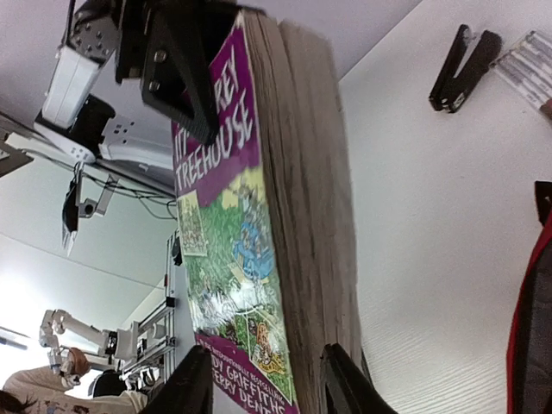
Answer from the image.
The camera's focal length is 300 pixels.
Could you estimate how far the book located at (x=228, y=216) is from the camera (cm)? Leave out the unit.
11.4
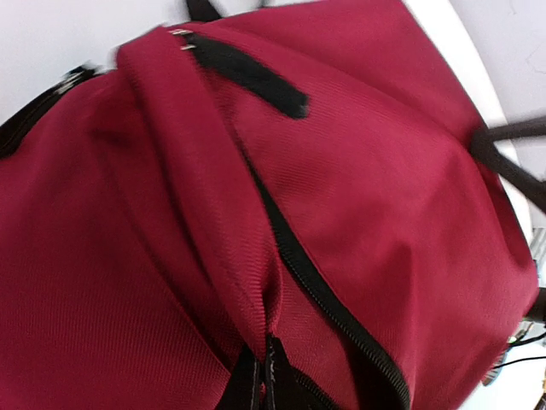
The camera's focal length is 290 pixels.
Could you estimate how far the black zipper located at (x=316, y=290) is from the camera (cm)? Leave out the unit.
9.8
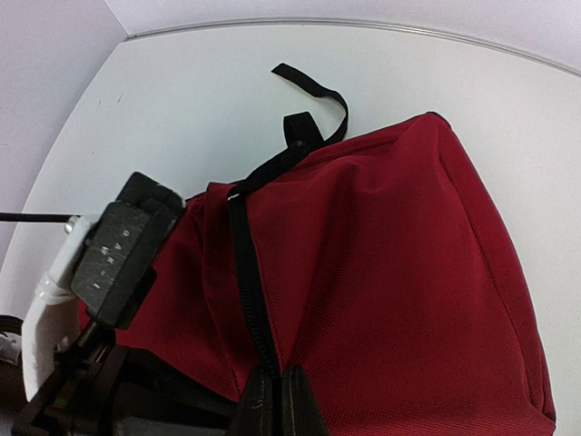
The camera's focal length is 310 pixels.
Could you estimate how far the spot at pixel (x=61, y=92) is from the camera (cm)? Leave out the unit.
53.6
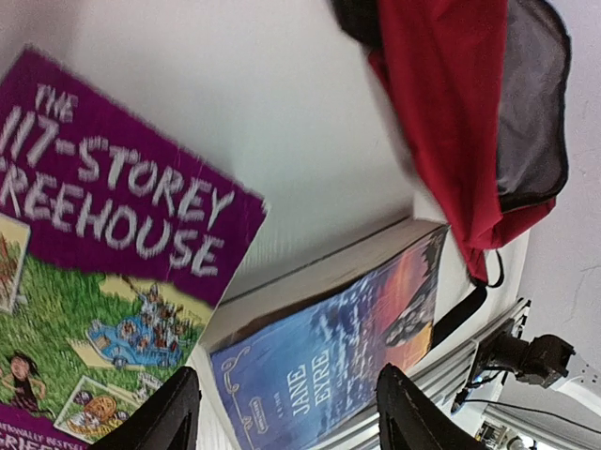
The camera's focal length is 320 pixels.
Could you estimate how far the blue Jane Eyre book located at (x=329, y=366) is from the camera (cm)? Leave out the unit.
19.1
